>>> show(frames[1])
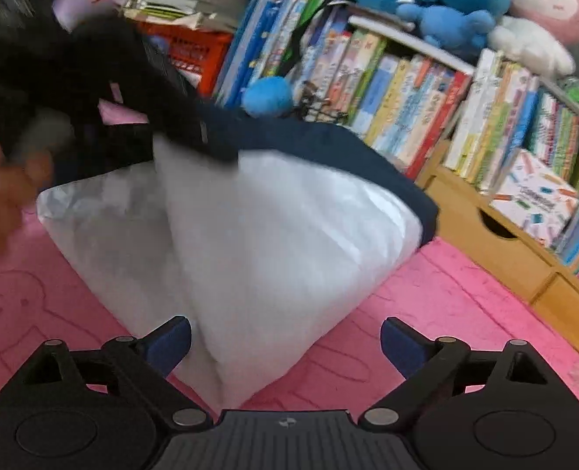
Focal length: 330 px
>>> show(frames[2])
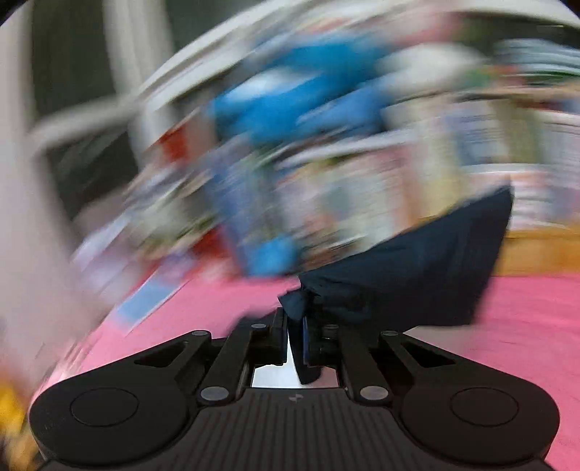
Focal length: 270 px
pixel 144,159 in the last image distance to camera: 0.737 metres
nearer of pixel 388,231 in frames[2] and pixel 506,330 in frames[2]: pixel 506,330 in frames[2]
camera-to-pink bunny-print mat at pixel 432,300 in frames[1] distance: 0.303 metres
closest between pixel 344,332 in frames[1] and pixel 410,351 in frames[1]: pixel 410,351 in frames[1]
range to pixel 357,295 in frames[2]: 0.137 metres
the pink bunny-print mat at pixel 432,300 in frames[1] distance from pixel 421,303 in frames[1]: 0.020 metres
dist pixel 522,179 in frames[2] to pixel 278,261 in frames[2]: 0.436 metres
